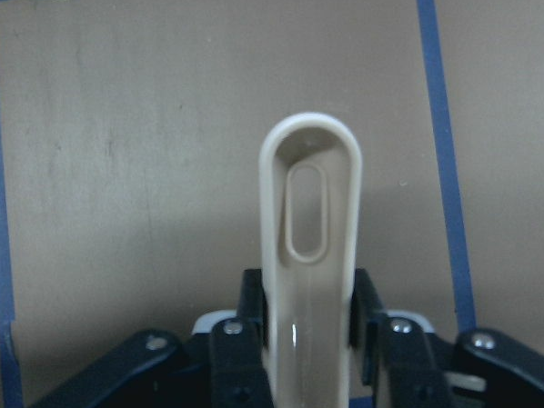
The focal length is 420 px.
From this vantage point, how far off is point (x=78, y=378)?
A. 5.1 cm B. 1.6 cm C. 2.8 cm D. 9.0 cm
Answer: D
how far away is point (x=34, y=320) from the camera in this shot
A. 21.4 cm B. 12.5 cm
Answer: A
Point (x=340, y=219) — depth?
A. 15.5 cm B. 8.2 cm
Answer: A
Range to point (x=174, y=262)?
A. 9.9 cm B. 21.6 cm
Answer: B
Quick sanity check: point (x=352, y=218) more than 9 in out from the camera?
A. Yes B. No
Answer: B
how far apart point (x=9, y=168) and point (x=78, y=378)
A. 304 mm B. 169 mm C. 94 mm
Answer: B
